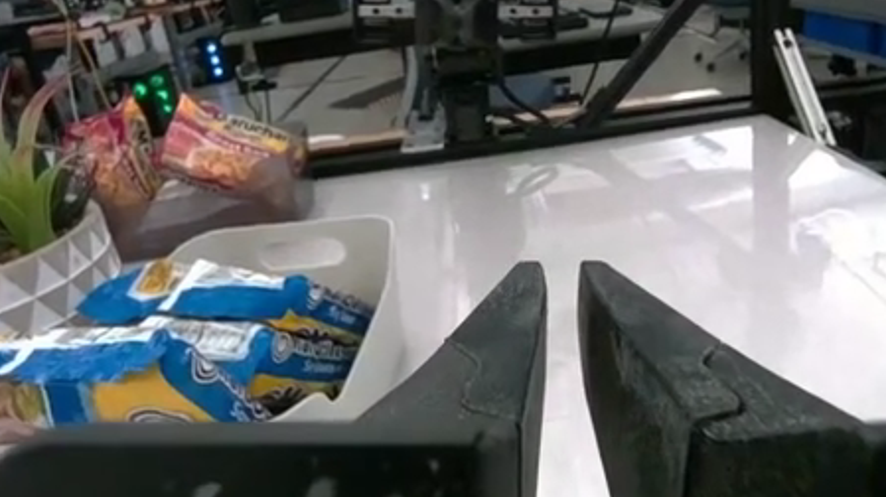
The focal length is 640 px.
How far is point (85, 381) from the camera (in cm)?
21.9
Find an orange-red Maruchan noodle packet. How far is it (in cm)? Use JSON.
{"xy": [223, 150], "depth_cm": 59.3}
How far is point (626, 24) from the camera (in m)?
1.15
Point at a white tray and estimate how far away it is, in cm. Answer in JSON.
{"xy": [330, 249], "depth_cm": 42.0}
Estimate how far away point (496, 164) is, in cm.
73.0
